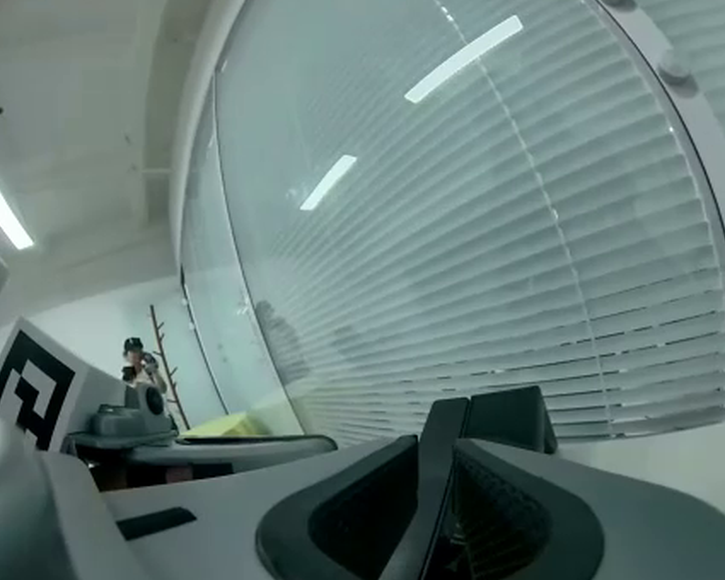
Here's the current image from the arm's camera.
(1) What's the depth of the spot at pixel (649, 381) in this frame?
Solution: 0.16 m.
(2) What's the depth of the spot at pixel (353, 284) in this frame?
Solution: 0.50 m.
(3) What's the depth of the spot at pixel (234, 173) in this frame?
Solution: 0.90 m.
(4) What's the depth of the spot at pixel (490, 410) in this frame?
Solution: 0.20 m.
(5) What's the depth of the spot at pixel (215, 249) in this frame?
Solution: 1.25 m.
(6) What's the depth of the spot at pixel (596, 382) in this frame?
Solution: 0.20 m.
